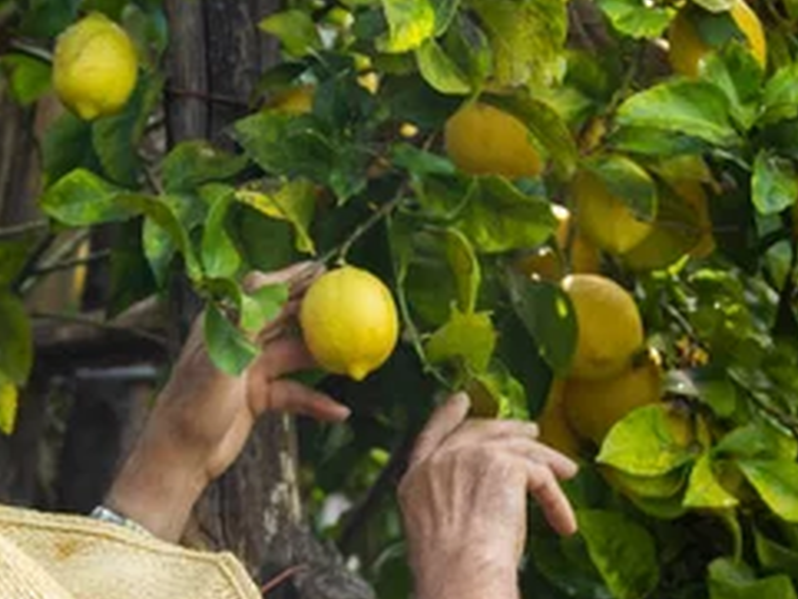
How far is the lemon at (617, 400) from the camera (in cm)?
197.1
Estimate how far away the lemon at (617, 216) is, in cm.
181.7
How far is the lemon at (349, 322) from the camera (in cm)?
168.5
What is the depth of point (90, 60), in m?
1.81
